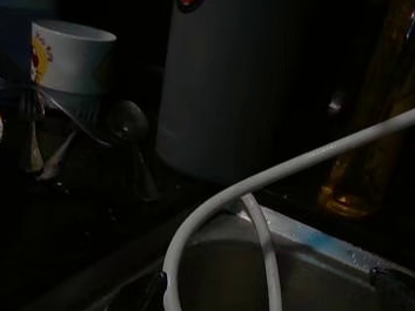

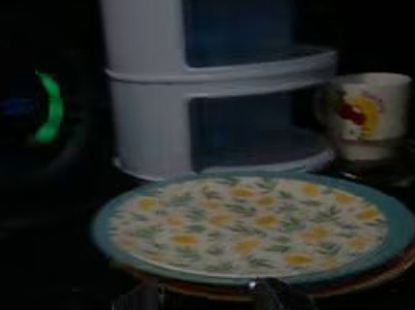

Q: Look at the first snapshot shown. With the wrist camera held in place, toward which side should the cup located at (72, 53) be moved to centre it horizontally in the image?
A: right
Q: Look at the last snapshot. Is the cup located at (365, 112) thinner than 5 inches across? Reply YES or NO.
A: YES
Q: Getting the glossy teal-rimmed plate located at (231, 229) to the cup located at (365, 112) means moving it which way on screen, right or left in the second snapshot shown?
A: right
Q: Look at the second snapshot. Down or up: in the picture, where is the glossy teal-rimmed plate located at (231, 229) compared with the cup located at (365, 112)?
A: down
